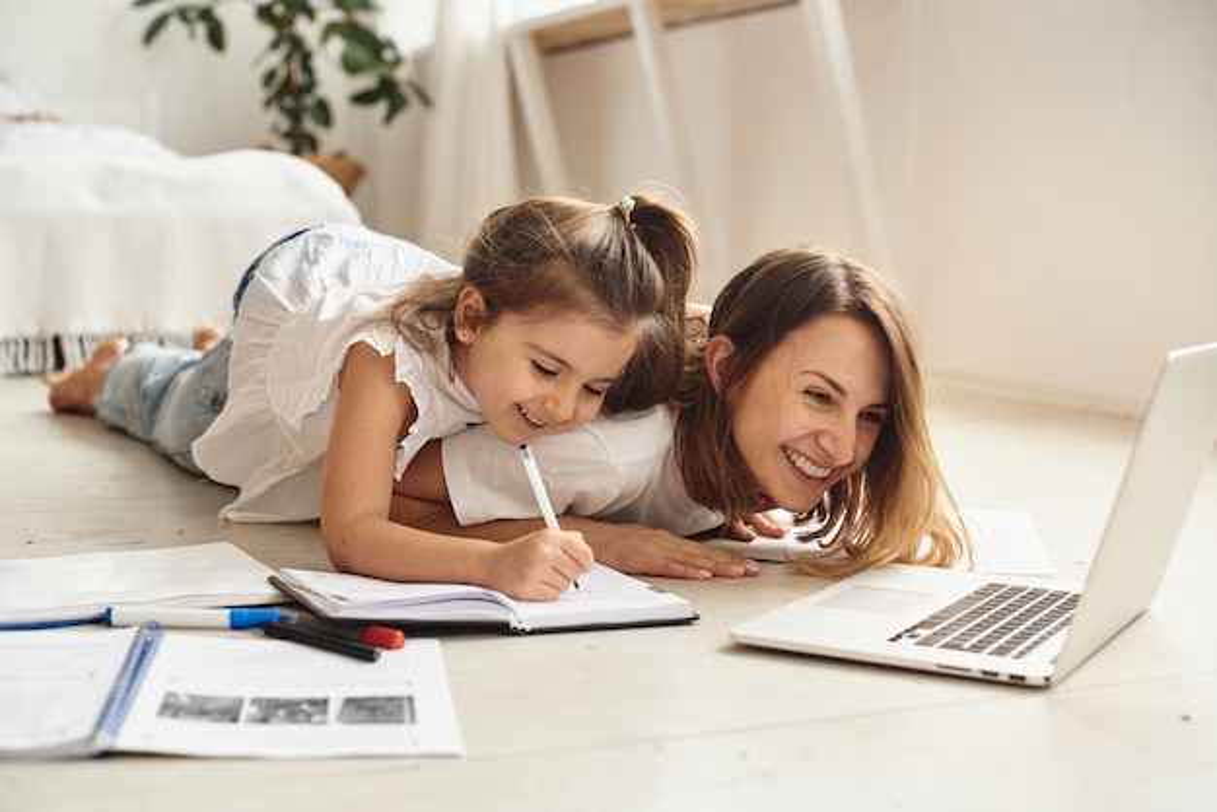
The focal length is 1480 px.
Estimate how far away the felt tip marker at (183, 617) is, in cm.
111.2
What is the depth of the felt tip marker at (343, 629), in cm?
106.1
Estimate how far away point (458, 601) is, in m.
1.151
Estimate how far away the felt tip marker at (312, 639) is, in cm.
104.2
